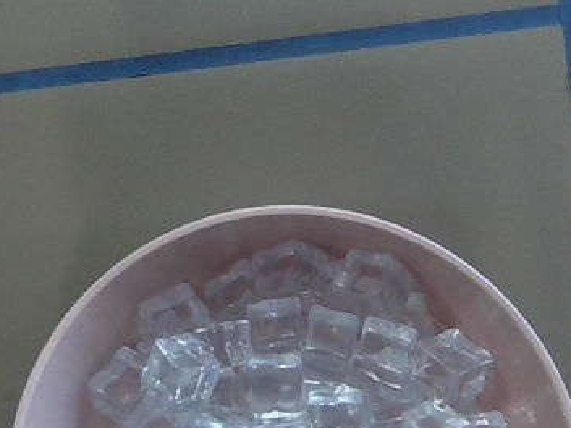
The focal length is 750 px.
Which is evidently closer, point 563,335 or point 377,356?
point 377,356

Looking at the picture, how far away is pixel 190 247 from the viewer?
0.284 meters

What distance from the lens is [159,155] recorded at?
368 mm

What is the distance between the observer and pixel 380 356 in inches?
12.01

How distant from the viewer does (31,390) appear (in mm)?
266

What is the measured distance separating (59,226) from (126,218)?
3.4 cm

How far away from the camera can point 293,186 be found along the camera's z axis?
0.365m

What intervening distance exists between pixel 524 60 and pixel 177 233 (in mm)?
201

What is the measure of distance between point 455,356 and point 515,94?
13.6 centimetres

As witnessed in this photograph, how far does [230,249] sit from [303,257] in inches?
1.22

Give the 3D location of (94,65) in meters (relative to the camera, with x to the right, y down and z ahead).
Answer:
(-0.096, -0.075, 0.373)

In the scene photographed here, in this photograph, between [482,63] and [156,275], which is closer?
[156,275]

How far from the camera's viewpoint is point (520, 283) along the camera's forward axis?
1.179ft

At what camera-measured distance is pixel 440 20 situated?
1.211ft

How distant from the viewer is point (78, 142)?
0.370 m

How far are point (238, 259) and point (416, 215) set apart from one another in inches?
3.78

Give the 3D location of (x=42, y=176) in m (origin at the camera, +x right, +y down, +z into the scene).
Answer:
(-0.121, -0.019, 0.369)

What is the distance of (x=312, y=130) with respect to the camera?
1.204 feet

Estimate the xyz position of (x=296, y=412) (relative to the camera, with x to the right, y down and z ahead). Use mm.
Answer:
(4, 80, 302)

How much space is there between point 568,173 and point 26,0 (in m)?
0.281
